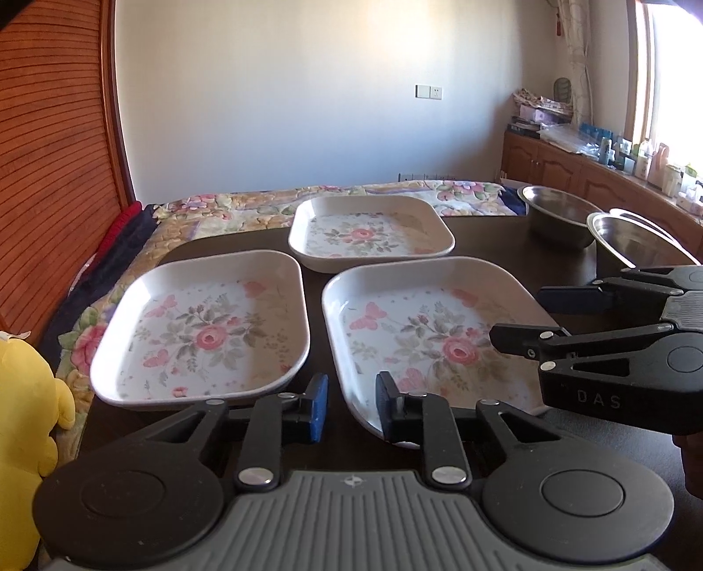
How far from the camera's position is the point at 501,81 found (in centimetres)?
162.0

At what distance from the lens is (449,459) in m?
0.066

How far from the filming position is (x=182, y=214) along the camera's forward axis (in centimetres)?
100.7

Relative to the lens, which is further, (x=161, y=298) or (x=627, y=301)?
(x=161, y=298)

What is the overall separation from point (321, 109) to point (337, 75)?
0.749 feet

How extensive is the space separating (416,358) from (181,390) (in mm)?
145

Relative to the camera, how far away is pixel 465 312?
9.09 inches

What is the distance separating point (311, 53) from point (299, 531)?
2026 mm

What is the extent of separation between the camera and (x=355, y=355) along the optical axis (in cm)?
19.7

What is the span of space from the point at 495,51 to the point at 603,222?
2.099 meters

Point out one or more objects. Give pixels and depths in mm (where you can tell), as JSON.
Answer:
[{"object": "floral quilt", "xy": [263, 206], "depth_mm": 1125}, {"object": "yellow plush toy", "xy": [22, 417]}, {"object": "dark table", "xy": [483, 237], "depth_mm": 333}]

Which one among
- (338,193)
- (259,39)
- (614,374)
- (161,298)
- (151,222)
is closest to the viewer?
(614,374)

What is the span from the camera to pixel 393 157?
1889 mm

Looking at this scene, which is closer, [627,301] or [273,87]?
[627,301]

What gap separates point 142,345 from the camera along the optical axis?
0.199m

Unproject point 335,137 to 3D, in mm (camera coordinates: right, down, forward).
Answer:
(-114, -1002, 1765)

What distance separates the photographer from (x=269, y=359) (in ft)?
0.643

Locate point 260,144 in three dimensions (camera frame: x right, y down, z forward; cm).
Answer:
(-55.7, -95.3, 170.9)
